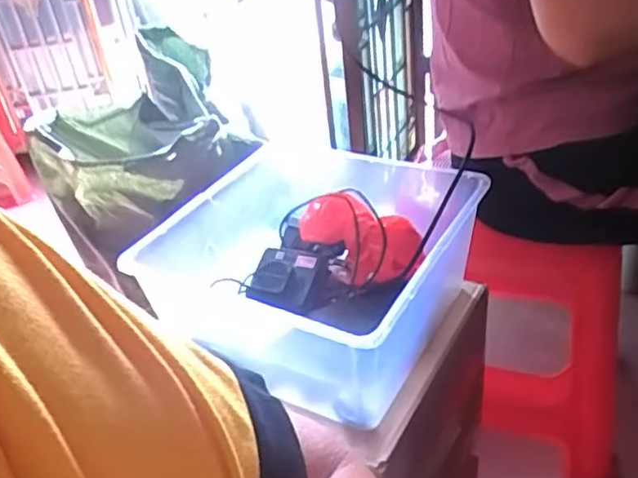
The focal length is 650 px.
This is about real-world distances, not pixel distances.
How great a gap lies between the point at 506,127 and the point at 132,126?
711 mm

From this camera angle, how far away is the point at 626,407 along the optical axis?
1.240 m

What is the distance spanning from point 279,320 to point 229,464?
1.118 ft

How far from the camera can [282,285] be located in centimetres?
73.7

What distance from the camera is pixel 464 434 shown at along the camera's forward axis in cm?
87.1

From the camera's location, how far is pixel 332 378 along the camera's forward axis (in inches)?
23.37

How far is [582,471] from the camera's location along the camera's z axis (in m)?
1.108

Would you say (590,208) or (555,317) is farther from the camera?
(555,317)

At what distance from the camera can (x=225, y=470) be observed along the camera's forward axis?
0.752 ft

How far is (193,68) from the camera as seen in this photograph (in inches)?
47.76

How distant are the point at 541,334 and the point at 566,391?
0.406 metres

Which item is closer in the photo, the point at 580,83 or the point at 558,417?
the point at 580,83

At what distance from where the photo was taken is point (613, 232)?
0.808 metres

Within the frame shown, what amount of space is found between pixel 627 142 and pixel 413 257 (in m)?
0.273

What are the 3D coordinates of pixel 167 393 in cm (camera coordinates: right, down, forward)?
(-5.2, 5.3, 22.2)

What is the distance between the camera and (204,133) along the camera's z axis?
110.8cm

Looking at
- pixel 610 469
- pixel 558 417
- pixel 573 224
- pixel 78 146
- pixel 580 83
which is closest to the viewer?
pixel 580 83

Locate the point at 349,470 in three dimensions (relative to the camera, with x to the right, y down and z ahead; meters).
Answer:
(0.013, 0.099, 0.278)

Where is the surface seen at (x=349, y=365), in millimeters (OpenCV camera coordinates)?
(26, 110, 565)

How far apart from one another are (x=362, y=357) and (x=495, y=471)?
70.5cm

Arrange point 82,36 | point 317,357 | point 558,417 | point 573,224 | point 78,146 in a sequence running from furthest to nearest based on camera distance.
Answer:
point 82,36 → point 78,146 → point 558,417 → point 573,224 → point 317,357

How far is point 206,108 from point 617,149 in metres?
0.696

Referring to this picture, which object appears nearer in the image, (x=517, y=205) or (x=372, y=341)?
(x=372, y=341)
